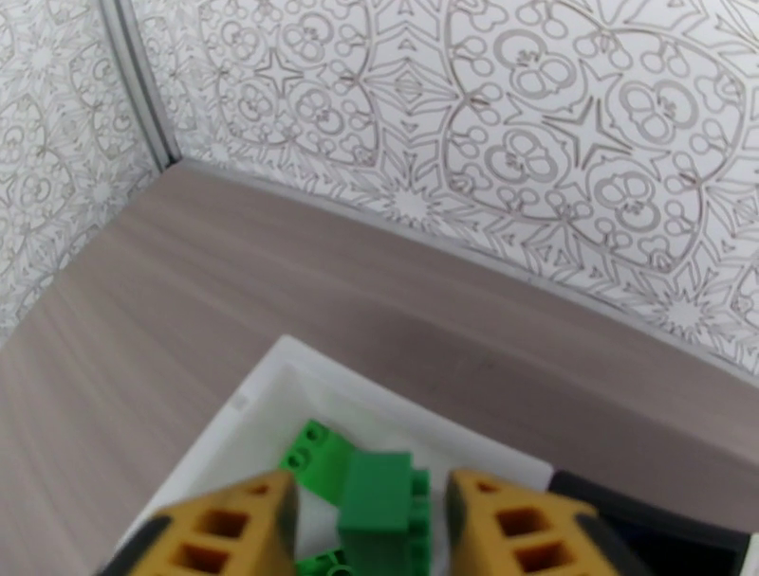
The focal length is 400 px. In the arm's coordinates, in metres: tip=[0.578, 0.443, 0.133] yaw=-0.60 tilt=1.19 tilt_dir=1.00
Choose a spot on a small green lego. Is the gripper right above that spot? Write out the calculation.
Small green lego: at (330, 563)
Where the gripper would land: (400, 531)
Offset right in the picture ≈ -0.031 m
Offset up in the picture ≈ -0.019 m
Picture right, in the arm's axes = (cos(yaw), sin(yaw)) = (cos(-0.60), sin(-0.60)) = (0.825, -0.565)
Picture up, in the arm's axes = (-sin(yaw), cos(yaw)) = (0.565, 0.825)
Move = offset right · picture right + offset up · picture up = -0.031 · (0.825, -0.565) + (-0.019) · (0.565, 0.825) = (-0.036, 0.002) m
Goal = tip + move = (0.578, 0.443) + (-0.036, 0.002) = (0.542, 0.445) m
Distance to move = √((-0.036)² + 0.002²) = 0.036 m
Lined up (within 0.02 m)? 0.036 ≥ 0.02, so no
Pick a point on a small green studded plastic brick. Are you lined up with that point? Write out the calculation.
Small green studded plastic brick: at (317, 457)
Where the gripper would land: (400, 531)
Offset right in the picture ≈ -0.037 m
Offset up in the picture ≈ 0.033 m
Picture right, in the arm's axes = (cos(yaw), sin(yaw)) = (cos(-0.60), sin(-0.60)) = (0.825, -0.565)
Picture up, in the arm's axes = (-sin(yaw), cos(yaw)) = (0.565, 0.825)
Move = offset right · picture right + offset up · picture up = -0.037 · (0.825, -0.565) + 0.033 · (0.565, 0.825) = (-0.012, 0.048) m
Goal = tip + move = (0.578, 0.443) + (-0.012, 0.048) = (0.566, 0.491) m
Distance to move = √((-0.012)² + 0.048²) = 0.049 m
Lined up (within 0.02 m)? 0.049 ≥ 0.02, so no
